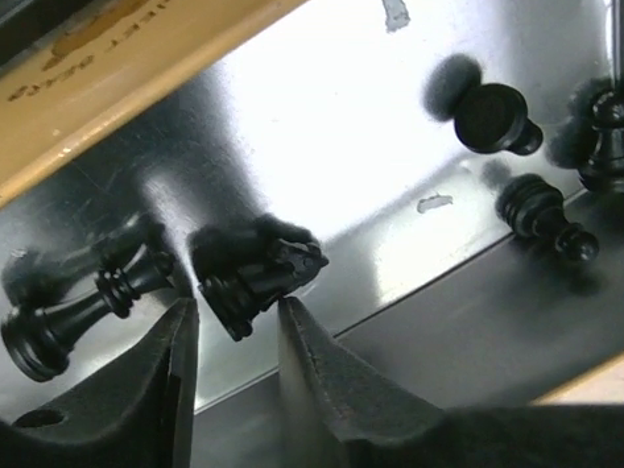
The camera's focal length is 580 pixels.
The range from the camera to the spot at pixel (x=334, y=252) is 154 mm.
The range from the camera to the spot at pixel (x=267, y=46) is 112 mm.
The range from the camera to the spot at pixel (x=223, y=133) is 120 mm.
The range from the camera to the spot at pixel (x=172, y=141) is 117 mm.
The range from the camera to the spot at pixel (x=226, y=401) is 172 mm.
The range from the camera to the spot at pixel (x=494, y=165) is 155 mm.
